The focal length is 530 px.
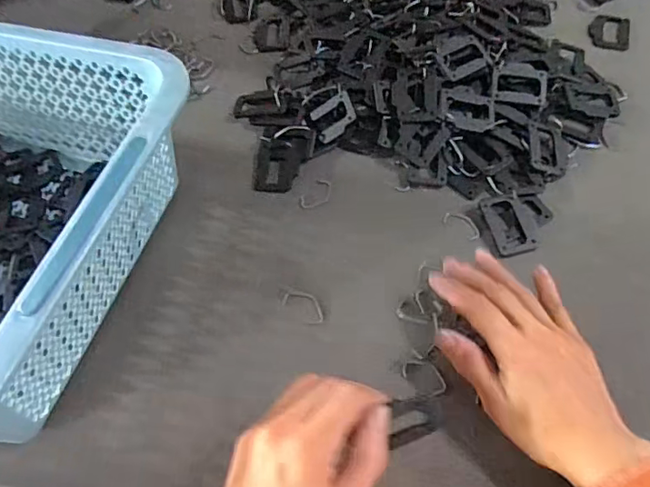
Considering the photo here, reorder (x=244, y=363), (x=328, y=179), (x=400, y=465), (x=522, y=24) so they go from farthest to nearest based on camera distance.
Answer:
1. (x=522, y=24)
2. (x=328, y=179)
3. (x=244, y=363)
4. (x=400, y=465)

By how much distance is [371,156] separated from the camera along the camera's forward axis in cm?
47.7

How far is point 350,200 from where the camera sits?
45.7 cm

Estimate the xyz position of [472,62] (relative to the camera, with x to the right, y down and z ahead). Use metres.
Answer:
(0.131, -0.162, 0.477)

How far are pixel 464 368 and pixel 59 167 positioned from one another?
39.7cm

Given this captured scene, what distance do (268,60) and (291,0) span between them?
0.091 m

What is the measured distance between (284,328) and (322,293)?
4.0 cm

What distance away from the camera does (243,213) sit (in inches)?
17.62

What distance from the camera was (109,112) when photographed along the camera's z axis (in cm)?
44.4

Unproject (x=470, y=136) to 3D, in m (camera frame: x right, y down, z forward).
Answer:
(0.125, -0.092, 0.460)

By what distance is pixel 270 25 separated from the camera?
0.590m

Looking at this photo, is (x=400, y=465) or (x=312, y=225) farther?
(x=312, y=225)

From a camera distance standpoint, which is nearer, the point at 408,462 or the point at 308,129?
the point at 408,462

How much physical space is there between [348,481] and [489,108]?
0.341 meters

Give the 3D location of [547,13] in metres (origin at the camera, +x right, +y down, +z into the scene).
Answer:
(0.242, -0.250, 0.579)

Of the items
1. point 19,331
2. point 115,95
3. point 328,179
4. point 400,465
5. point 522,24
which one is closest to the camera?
point 19,331

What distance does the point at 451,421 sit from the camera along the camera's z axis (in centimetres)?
35.3

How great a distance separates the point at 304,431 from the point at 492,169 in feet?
0.943

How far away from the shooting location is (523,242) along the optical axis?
42.5cm

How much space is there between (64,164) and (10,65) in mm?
95

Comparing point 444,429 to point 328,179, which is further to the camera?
point 328,179

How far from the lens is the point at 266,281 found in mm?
415

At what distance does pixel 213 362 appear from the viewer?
37.9 cm
